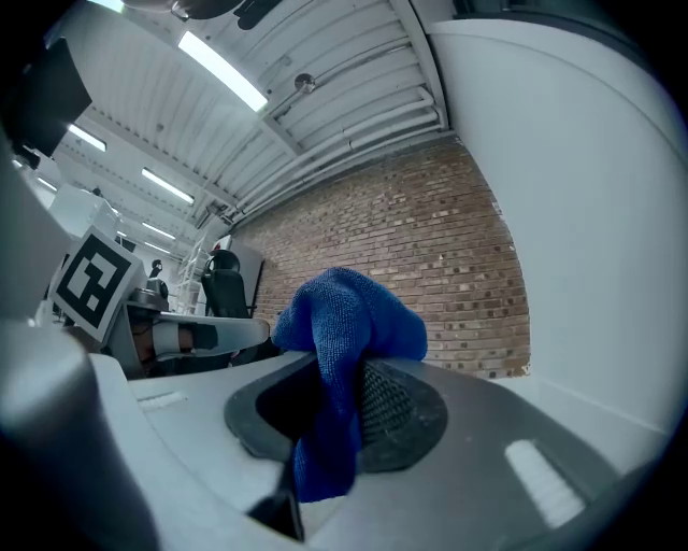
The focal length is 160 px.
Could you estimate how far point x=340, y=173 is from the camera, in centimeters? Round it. 186
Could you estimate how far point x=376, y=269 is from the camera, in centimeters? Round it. 122
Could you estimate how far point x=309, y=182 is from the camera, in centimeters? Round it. 209
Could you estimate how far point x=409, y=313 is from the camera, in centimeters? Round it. 11
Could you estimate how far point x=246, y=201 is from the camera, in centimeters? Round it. 240
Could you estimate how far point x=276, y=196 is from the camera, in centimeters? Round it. 225
